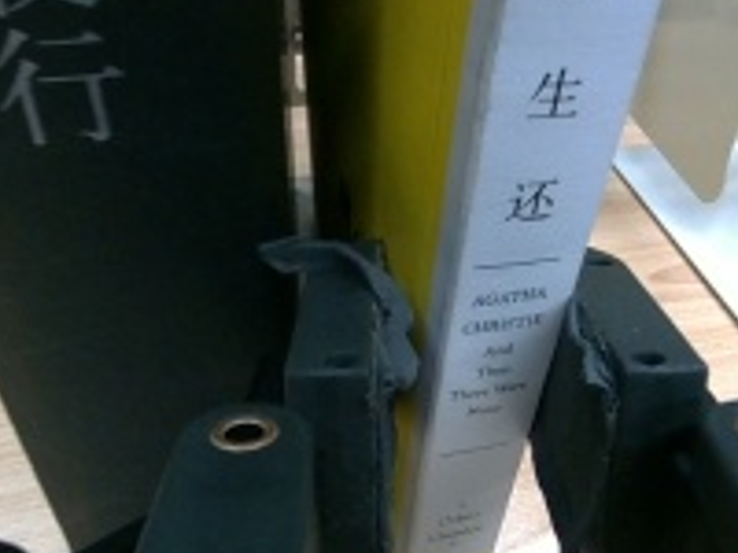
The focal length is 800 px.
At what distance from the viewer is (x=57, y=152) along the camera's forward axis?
0.075 metres

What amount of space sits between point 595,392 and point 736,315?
15.9 cm

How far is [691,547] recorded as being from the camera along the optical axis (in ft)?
0.247

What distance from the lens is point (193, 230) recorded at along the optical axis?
85 mm

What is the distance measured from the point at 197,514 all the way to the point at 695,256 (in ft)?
0.678

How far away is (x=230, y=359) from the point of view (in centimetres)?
9.0

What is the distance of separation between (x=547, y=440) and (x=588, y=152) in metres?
0.034

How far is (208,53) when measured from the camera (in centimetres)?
7.4

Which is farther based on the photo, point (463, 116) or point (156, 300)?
point (156, 300)

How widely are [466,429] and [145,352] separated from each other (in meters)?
0.038

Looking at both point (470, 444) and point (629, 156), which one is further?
point (629, 156)

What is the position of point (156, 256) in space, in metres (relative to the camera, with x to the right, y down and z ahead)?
(-0.022, -0.002, 0.085)

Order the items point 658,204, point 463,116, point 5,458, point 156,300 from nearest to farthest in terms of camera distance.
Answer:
point 463,116
point 156,300
point 5,458
point 658,204

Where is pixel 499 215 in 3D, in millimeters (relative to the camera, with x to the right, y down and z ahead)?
(12, -5, 73)

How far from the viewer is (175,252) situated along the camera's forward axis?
0.086m

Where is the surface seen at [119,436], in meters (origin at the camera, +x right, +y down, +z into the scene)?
(-0.031, 0.020, 0.099)

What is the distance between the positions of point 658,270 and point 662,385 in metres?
0.169

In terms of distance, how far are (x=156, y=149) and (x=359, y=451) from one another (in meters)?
0.035

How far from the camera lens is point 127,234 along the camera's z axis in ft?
0.271

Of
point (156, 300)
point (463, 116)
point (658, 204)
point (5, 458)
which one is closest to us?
point (463, 116)

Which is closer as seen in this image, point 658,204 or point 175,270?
point 175,270

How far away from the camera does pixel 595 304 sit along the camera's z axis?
0.284ft

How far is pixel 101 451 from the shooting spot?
0.102 m
